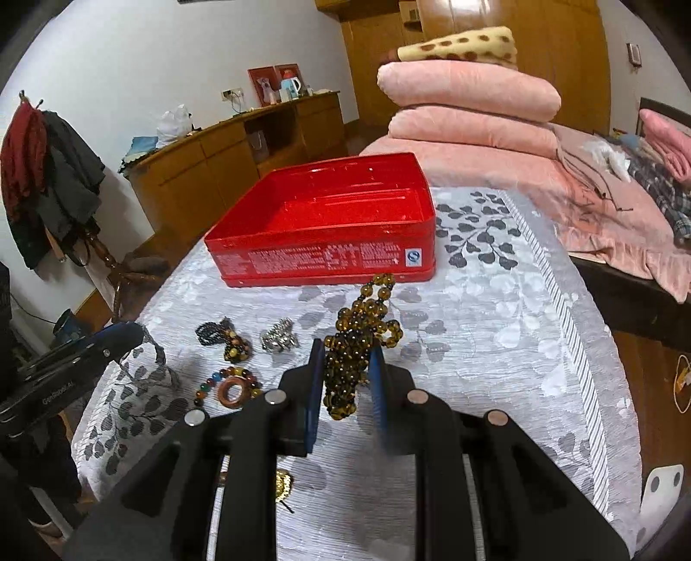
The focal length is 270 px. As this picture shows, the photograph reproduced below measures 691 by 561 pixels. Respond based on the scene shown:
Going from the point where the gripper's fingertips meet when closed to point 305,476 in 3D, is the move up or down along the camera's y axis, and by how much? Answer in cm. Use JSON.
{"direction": "down", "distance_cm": 9.1}

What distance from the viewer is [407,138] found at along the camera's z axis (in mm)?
836

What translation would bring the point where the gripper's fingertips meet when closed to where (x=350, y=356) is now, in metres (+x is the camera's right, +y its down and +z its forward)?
(0.001, -0.004, -0.016)

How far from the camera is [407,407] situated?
0.233 ft

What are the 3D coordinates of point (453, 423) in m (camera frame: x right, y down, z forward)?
(0.030, 0.039, 0.062)

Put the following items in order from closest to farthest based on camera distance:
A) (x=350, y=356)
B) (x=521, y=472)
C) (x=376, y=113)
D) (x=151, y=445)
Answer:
1. (x=521, y=472)
2. (x=350, y=356)
3. (x=151, y=445)
4. (x=376, y=113)

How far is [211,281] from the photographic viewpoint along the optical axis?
31.8cm

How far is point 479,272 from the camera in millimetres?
249

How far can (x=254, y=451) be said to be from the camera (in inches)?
2.04

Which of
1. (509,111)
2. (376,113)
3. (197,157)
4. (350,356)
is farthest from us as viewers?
(376,113)

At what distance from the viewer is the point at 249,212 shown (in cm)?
35.8

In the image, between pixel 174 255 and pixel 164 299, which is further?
pixel 174 255

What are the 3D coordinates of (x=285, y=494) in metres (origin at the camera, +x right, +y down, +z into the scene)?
(-0.040, 0.138, 0.129)

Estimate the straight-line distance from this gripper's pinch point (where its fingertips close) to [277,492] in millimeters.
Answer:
111

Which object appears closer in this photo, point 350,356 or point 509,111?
point 350,356

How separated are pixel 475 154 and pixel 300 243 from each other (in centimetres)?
73.1

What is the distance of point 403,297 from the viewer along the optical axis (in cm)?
24.4

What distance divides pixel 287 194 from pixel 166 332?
0.30 meters

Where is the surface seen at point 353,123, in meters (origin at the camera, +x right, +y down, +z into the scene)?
(0.092, -2.321, 3.355)

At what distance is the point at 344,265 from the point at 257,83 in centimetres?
263.3

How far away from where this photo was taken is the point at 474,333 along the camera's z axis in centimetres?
19.9

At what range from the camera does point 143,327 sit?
0.15 meters

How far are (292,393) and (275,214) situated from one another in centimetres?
39.7

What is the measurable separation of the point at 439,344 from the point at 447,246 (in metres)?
0.13

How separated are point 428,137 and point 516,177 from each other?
35.8 cm

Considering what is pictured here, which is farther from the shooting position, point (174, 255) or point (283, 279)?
point (174, 255)

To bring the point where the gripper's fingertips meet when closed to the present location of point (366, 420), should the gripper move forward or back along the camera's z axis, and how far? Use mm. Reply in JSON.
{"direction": "forward", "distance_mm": 36}
